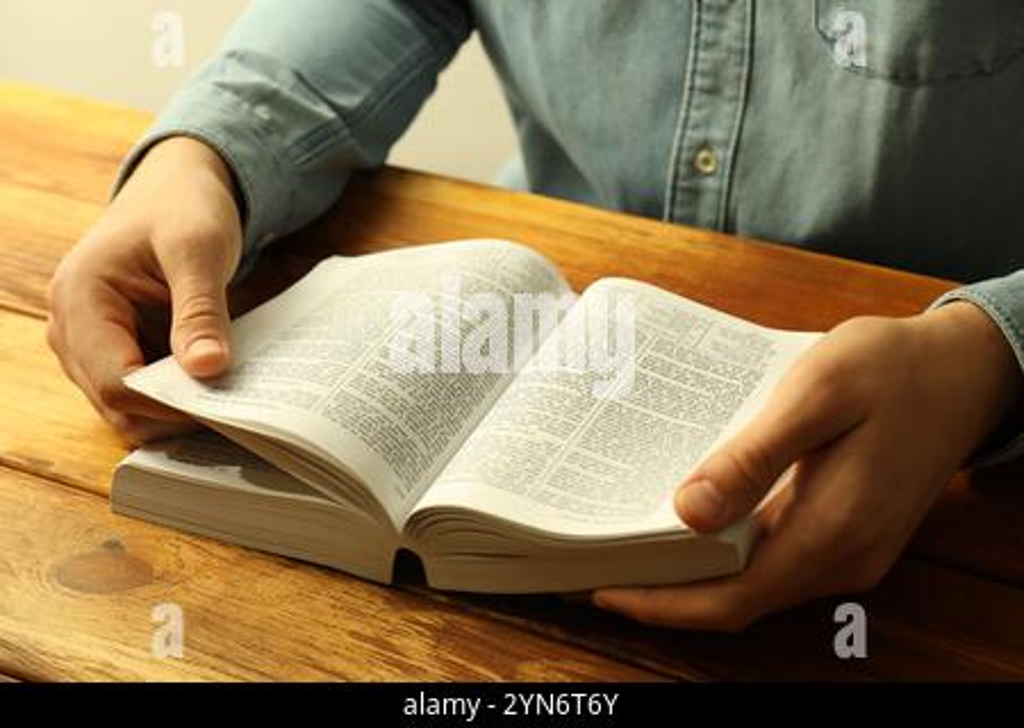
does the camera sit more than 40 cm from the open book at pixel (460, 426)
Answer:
yep
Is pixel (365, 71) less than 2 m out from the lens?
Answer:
yep
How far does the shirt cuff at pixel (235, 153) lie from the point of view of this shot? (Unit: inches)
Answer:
36.9
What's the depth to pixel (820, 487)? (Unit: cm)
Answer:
73.5
